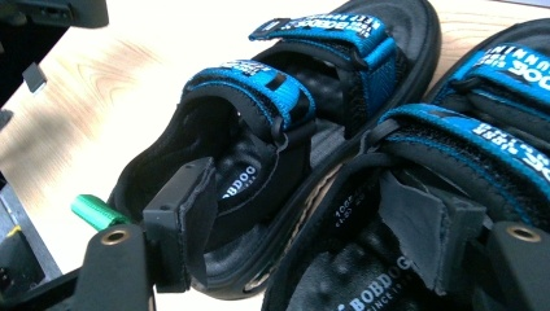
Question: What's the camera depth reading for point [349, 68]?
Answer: Roughly 125 millimetres from the viewpoint.

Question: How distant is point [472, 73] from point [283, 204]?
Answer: 100 millimetres or so.

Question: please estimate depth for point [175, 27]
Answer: It's about 269 millimetres away.

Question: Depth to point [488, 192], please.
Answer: Looks like 71 millimetres.

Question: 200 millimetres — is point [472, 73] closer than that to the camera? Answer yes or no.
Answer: Yes

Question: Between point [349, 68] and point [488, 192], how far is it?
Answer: Approximately 76 millimetres.

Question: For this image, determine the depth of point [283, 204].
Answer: 137 millimetres or so.

